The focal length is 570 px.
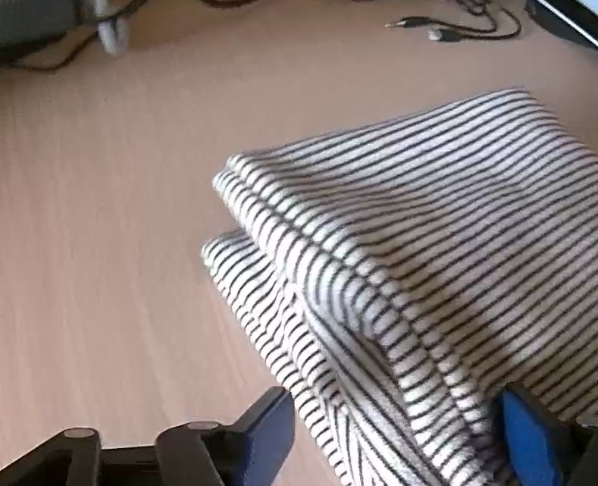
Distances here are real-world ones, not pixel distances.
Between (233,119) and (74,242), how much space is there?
0.355 feet

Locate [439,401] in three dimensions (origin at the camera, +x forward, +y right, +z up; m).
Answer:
(0.130, 0.033, -0.038)

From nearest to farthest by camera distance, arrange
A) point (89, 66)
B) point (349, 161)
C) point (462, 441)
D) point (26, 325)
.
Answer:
point (462, 441)
point (349, 161)
point (26, 325)
point (89, 66)

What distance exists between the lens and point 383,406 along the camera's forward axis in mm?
137

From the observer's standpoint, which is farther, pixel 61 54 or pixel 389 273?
pixel 61 54

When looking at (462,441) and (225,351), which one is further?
(225,351)

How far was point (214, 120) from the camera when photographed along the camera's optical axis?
0.292 meters

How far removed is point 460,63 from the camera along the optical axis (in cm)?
35.6

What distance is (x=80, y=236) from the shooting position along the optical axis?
234 millimetres

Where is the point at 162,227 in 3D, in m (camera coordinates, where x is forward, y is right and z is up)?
(0.240, -0.059, 0.007)

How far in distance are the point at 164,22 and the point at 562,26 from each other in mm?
305

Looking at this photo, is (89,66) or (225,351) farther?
(89,66)

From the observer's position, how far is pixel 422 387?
0.432 ft

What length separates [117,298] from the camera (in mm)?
215

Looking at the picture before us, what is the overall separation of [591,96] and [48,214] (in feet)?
1.136

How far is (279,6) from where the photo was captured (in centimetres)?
38.1

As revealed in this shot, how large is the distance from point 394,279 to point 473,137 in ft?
0.211

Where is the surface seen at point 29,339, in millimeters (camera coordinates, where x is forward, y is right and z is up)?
(199, -106, -35)

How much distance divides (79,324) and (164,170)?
0.089 m

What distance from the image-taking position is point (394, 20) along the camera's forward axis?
0.386 metres

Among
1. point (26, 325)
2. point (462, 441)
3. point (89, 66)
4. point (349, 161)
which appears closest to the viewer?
point (462, 441)

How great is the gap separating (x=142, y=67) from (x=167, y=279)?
0.160 m

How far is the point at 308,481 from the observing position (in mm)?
172
